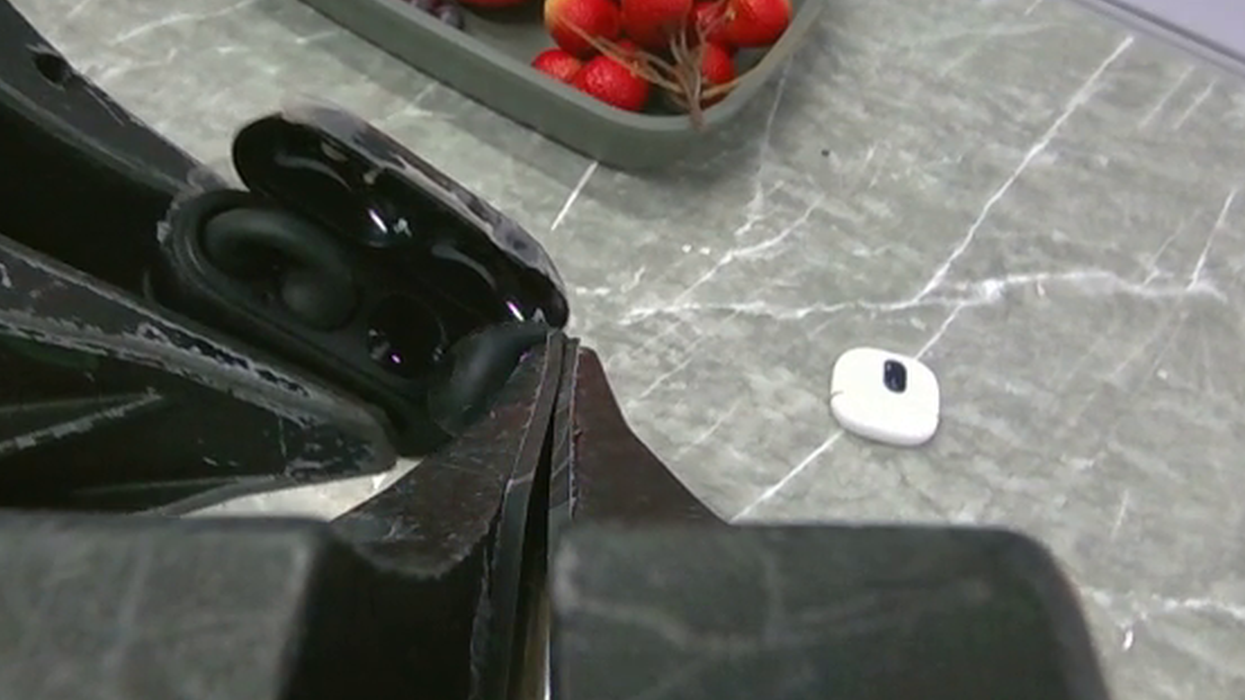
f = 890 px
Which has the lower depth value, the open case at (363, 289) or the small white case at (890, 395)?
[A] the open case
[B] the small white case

[A]

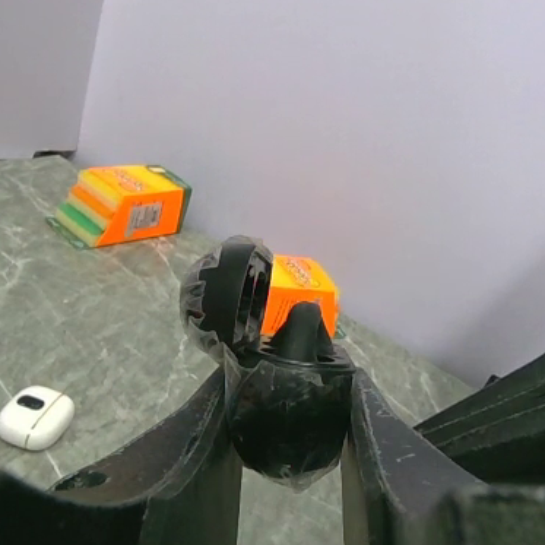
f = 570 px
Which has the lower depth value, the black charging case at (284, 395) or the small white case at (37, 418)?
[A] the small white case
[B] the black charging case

[B]

